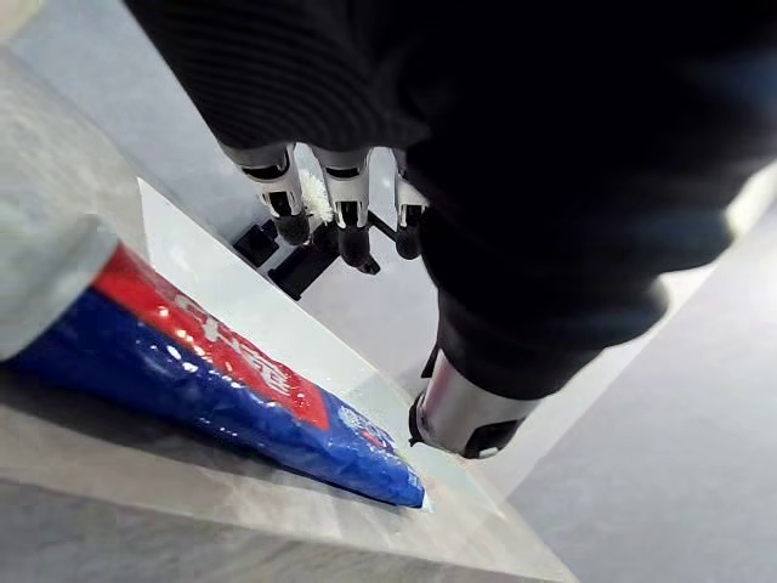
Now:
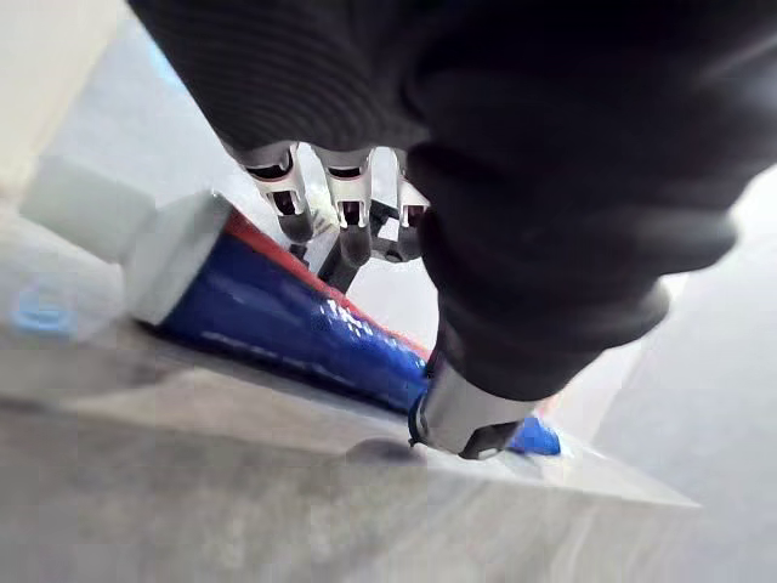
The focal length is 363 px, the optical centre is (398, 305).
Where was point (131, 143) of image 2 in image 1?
[127, 70]
